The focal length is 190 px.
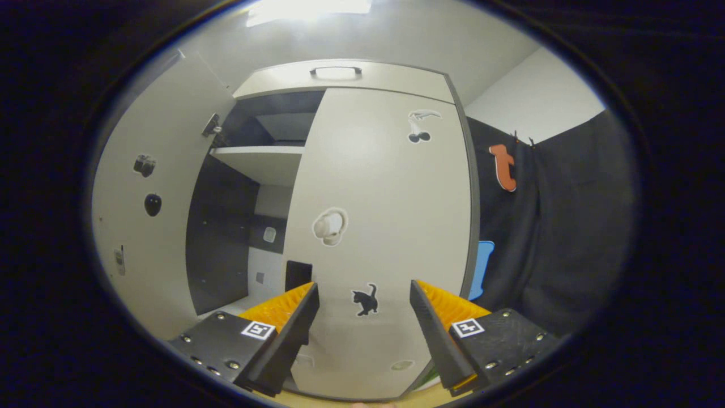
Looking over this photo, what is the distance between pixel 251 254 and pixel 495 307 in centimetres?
103.4

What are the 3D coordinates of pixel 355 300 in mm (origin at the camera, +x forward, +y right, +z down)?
(198, -10, 131)

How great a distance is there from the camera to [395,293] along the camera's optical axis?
203 mm

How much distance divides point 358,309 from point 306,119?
48.2cm

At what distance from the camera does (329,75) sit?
29.1cm

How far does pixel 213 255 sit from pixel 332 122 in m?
0.432

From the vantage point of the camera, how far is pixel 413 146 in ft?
0.816

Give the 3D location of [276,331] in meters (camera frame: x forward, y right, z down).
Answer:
(0.066, -0.046, 0.074)

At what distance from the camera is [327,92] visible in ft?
0.903

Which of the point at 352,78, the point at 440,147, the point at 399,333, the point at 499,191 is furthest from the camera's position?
the point at 499,191

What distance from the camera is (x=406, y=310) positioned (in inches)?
7.83

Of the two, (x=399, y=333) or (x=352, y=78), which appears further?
(x=352, y=78)

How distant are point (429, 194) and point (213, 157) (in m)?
0.450

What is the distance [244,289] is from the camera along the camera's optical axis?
0.434 meters

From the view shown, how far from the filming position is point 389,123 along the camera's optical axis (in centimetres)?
25.7

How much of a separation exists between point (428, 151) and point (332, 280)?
24.4 cm

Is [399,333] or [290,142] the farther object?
[290,142]

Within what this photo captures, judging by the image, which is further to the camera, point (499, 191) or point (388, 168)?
point (499, 191)

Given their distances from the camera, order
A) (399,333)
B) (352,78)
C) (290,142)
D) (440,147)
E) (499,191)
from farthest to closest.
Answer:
(499,191) > (290,142) > (352,78) > (440,147) > (399,333)

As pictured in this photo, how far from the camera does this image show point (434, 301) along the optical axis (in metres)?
0.106

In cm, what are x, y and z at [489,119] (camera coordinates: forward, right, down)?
(122.1, 119.7, -94.3)

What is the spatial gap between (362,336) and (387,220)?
0.185 meters

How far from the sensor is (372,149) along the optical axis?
24.3 cm
